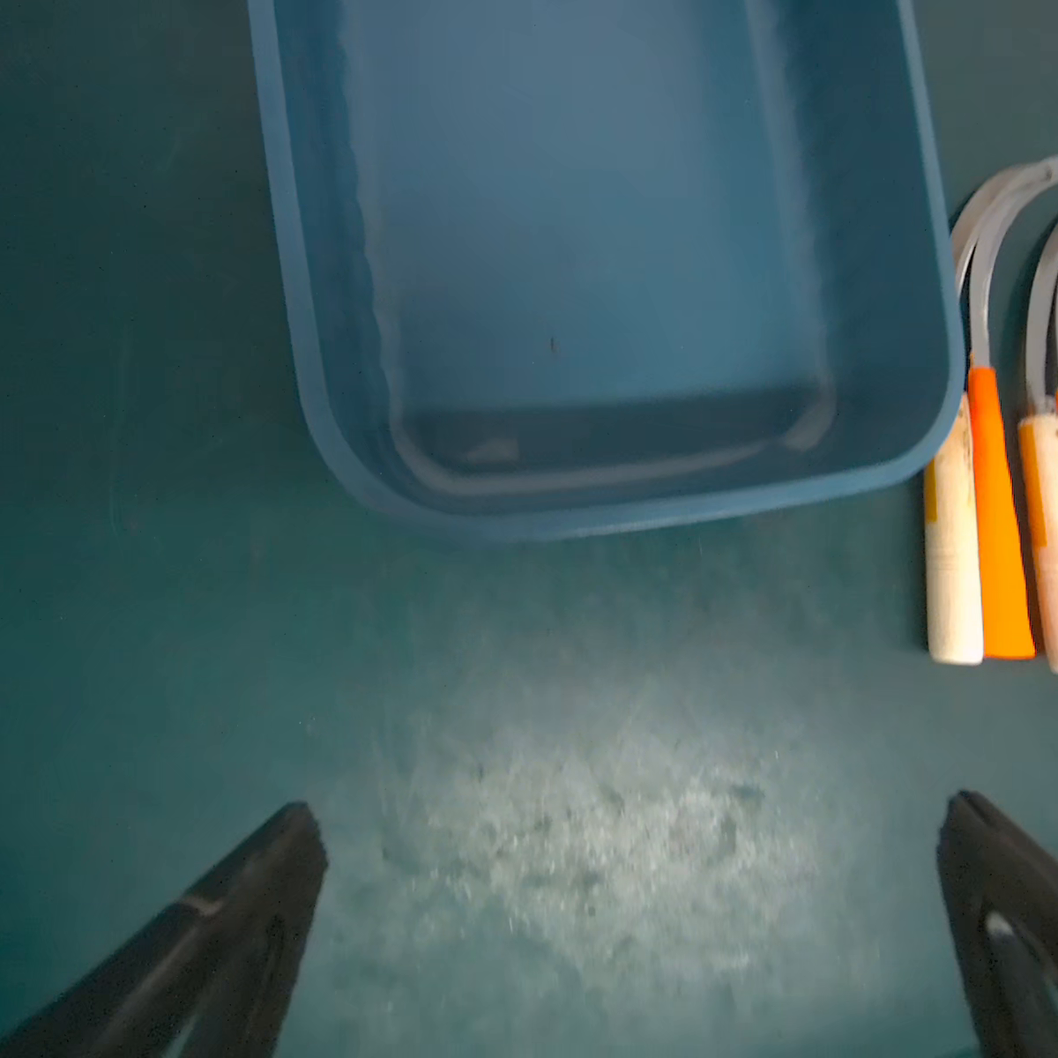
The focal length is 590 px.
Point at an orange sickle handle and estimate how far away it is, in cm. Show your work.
Position in the image: (1008, 637)
Opposite edges: (973, 368), (1011, 657)
Apparent span = √((1011 - 973)² + (657 - 368)²) = 291 px
Real span ≈ 14.5 cm
Depth = focal length · real span / apparent span = 590 · 14.5 / 291 = 29.4 cm
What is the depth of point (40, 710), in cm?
21.5
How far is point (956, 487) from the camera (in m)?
0.30
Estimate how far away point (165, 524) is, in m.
0.23
